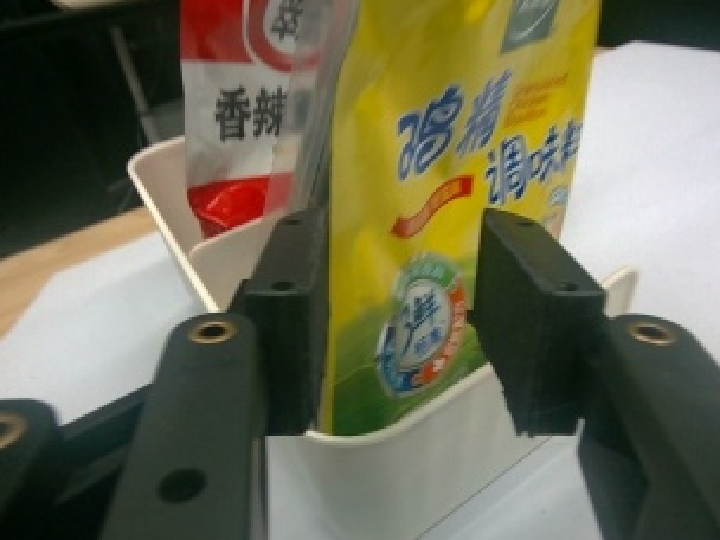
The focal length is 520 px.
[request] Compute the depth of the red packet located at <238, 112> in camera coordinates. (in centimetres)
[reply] 26.4 centimetres from the camera.
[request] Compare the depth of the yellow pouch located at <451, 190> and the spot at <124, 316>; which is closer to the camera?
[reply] That's the yellow pouch located at <451, 190>.
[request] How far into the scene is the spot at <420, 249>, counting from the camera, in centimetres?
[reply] That's 14.8 centimetres.
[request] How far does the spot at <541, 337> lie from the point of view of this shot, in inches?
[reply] I'd say 3.1 inches.
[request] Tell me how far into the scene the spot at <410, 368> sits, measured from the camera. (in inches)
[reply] 6.3 inches.
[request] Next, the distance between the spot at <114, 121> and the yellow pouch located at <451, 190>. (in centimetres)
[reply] roughly 178.7 centimetres
